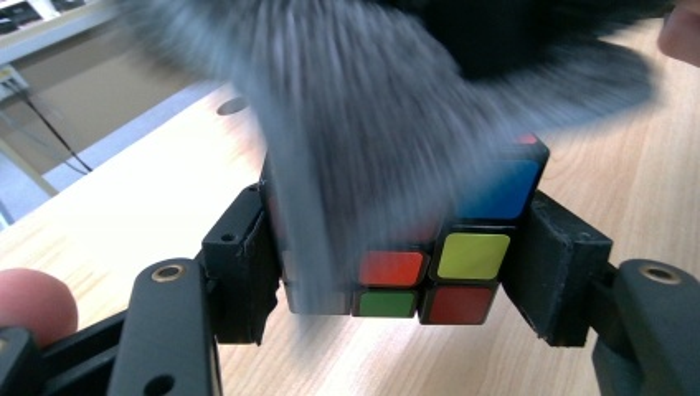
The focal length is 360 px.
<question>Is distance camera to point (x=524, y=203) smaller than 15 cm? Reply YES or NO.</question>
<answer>YES</answer>
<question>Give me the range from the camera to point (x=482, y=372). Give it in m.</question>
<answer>0.166 m</answer>
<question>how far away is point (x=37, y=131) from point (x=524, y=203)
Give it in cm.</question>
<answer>157.1 cm</answer>
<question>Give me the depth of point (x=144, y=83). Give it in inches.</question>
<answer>56.2 in</answer>
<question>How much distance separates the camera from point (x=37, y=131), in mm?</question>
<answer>1200 mm</answer>
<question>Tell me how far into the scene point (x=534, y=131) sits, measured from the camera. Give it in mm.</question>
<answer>56 mm</answer>
